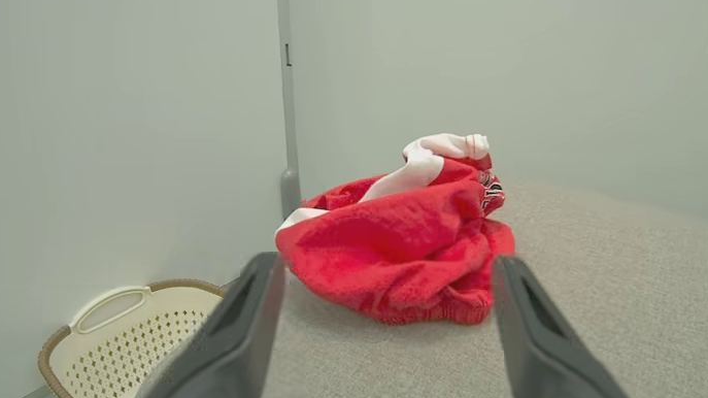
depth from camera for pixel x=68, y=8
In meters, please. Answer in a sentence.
The estimated depth of pixel x=68, y=8 from the camera is 0.61 meters.
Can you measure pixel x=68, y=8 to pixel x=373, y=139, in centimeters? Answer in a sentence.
The vector from pixel x=68, y=8 to pixel x=373, y=139 has a length of 62 centimeters.
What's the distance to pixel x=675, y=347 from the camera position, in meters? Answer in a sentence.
The distance between the lens and pixel x=675, y=347 is 0.31 meters.
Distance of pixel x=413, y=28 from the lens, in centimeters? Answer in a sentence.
Pixel x=413, y=28 lies at roughly 96 centimeters from the camera.
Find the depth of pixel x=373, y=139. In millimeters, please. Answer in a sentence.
Along the camera's viewing axis, pixel x=373, y=139 is 1090 millimeters out.
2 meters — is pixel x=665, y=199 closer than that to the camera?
yes
